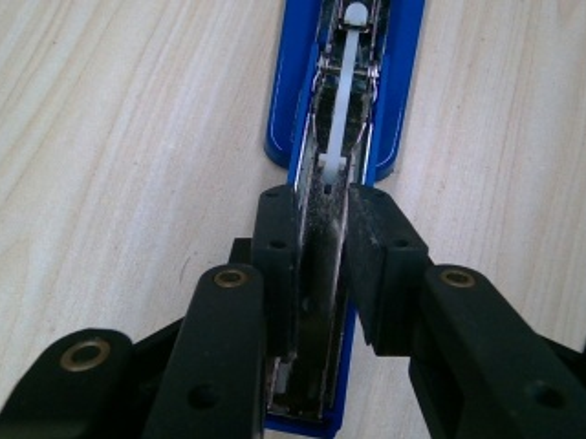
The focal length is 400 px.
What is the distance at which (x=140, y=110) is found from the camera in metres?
0.156

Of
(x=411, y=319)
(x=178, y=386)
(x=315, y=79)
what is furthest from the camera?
(x=315, y=79)

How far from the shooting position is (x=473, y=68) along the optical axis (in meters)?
0.164

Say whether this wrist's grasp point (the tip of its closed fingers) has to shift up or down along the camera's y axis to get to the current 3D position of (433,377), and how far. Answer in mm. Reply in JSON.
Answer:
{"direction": "down", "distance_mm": 27}

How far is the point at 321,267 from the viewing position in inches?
4.00

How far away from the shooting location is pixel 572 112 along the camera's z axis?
0.522ft

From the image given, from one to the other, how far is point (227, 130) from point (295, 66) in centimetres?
3.6

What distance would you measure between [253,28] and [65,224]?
108 mm

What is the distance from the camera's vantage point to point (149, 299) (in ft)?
0.454

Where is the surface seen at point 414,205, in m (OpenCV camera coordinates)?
(0.045, -0.005, 0.148)

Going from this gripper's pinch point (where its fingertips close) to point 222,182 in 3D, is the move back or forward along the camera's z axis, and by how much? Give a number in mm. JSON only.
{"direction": "forward", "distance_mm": 38}

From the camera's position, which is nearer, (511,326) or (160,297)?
(511,326)

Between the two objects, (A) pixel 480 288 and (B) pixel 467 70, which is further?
(B) pixel 467 70

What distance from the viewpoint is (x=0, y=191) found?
147 millimetres

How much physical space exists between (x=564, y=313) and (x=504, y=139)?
0.068 meters

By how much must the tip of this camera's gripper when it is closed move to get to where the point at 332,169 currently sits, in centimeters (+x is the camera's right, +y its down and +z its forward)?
(0.0, -1.5, -0.9)

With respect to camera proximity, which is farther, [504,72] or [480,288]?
[504,72]

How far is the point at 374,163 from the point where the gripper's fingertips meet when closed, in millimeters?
27

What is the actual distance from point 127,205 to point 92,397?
105mm

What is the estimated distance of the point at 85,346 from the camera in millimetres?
61

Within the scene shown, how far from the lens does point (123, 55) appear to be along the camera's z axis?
0.533 feet

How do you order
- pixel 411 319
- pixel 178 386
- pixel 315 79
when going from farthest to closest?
pixel 315 79 → pixel 411 319 → pixel 178 386

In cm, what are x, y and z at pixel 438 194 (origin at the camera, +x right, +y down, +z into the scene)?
(5.5, -0.9, 14.9)

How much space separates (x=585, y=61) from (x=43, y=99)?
223 mm

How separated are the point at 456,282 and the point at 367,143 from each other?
2.41 inches

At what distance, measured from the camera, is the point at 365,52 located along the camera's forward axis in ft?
0.422

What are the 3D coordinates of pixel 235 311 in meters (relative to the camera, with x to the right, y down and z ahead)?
(-0.009, 0.015, 0.065)
